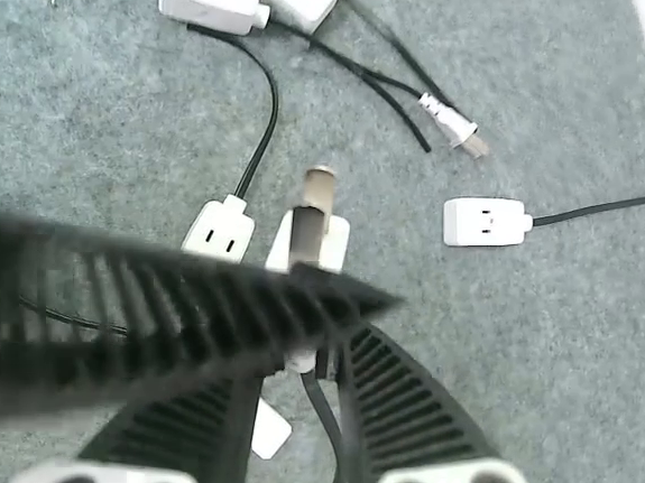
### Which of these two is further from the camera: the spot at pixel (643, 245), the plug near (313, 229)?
spot at pixel (643, 245)

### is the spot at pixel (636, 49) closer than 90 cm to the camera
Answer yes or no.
yes

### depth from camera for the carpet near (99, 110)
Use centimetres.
26.7

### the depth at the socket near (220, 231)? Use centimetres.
26.6

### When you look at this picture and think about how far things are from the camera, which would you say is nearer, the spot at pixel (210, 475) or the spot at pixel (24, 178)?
spot at pixel (210, 475)

